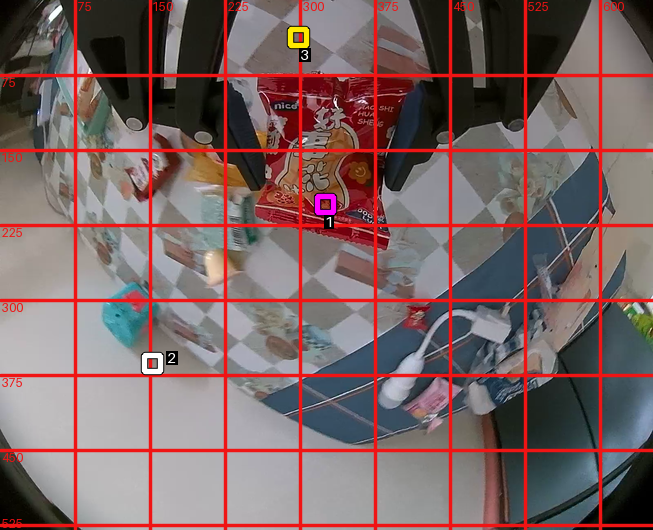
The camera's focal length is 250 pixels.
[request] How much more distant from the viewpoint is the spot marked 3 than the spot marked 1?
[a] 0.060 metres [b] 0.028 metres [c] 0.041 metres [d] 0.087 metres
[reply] [a] 0.060 metres
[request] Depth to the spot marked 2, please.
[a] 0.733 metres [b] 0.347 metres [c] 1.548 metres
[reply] [b] 0.347 metres
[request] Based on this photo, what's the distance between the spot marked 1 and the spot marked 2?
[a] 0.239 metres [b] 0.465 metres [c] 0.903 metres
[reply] [b] 0.465 metres
